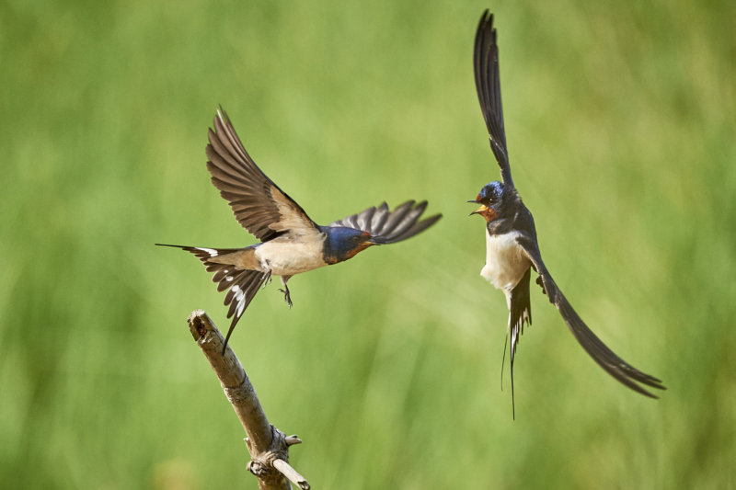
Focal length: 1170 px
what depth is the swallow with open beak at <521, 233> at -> 0.747 m.
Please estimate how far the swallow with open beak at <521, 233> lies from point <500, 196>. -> 0.031 m.
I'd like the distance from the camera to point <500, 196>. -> 0.762 m.
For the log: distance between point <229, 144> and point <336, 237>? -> 0.095 m.
